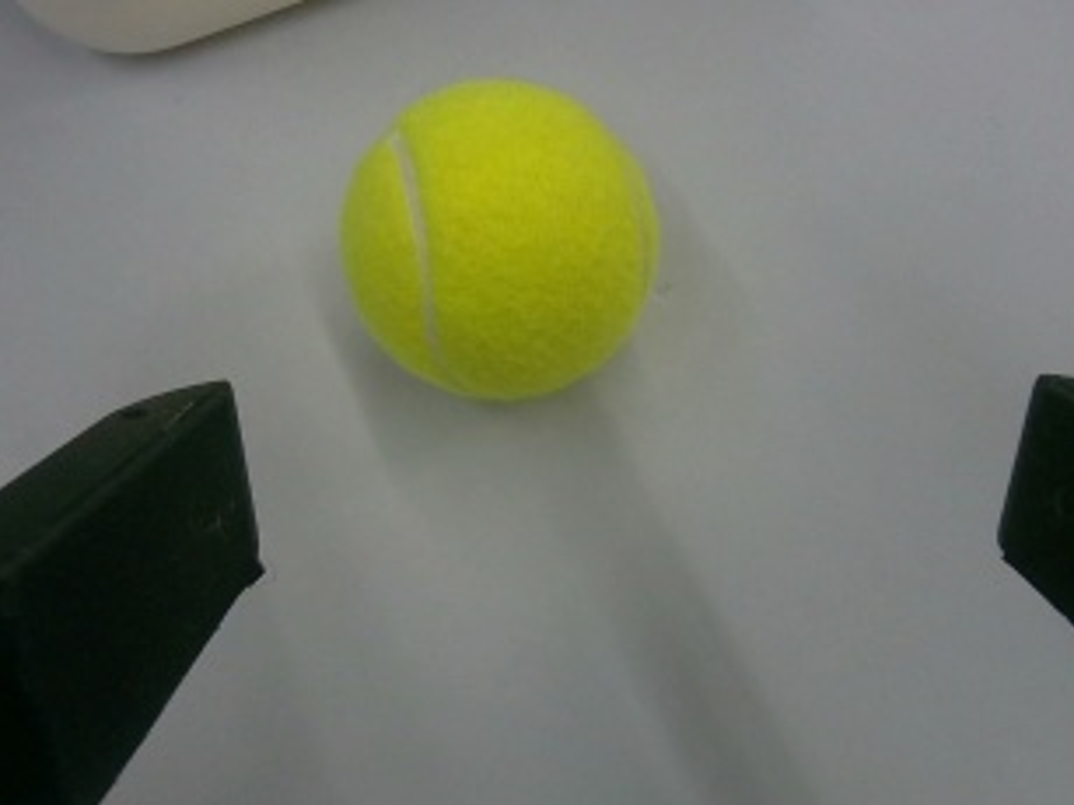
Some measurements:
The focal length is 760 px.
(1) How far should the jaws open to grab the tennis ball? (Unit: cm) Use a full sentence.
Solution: The true width of the tennis ball is 6.3 centimeters.
